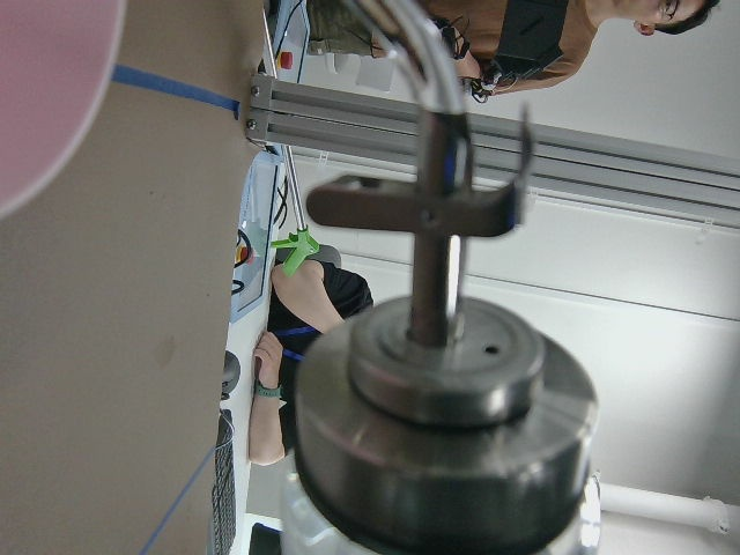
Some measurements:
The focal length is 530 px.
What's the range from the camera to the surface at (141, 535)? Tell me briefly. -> 0.468 m or so.
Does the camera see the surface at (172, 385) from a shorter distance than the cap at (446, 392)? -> no
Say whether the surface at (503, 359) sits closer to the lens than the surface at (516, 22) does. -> yes
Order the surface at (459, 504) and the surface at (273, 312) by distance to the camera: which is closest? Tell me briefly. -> The surface at (459, 504) is the nearer one.
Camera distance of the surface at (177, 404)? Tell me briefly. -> That's 0.503 m.
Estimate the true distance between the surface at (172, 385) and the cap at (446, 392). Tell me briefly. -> Approximately 0.403 m.
